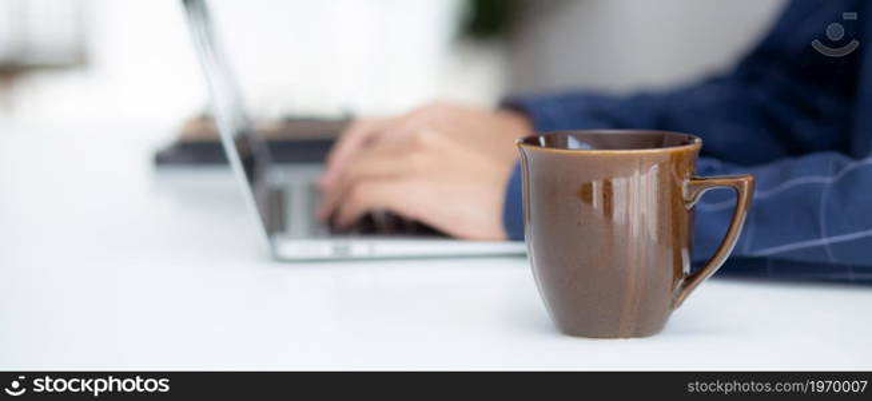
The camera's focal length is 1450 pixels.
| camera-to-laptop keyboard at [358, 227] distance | 94.3 centimetres |
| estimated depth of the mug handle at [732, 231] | 70.9 centimetres |
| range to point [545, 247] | 71.4 centimetres |
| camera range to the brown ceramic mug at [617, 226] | 69.8 centimetres |
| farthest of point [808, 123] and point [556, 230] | point [808, 123] |
